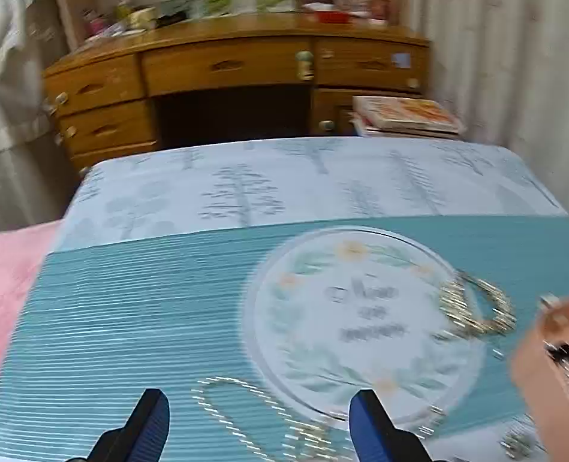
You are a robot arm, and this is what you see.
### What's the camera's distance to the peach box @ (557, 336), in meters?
0.256 meters.

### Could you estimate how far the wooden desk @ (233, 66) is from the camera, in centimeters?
98.3 centimeters.

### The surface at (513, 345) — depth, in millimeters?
256 millimeters.

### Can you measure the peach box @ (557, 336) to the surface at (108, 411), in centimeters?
38.0 centimeters.

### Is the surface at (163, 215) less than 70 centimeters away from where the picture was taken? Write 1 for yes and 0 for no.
1

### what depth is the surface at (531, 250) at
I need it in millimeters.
345 millimeters.

